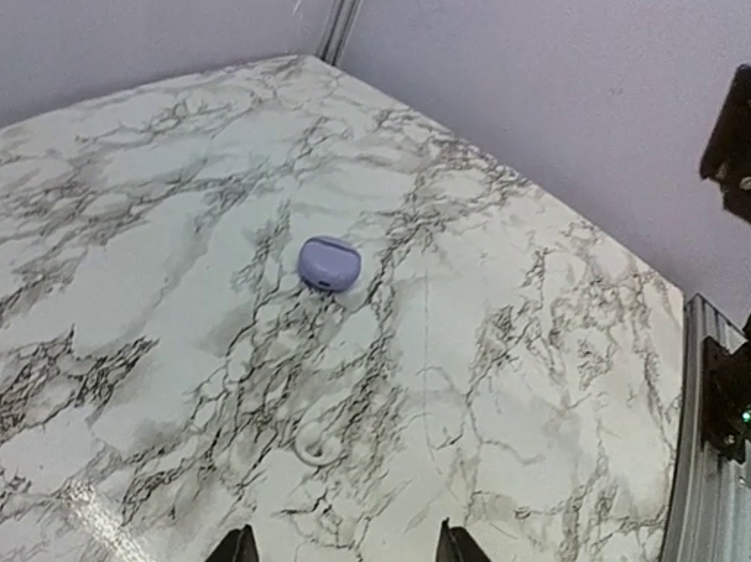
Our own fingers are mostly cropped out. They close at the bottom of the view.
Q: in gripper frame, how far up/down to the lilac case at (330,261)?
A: down by 1.8 inches
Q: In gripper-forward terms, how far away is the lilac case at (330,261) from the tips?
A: approximately 11.4 inches
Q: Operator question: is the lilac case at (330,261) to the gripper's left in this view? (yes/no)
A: yes
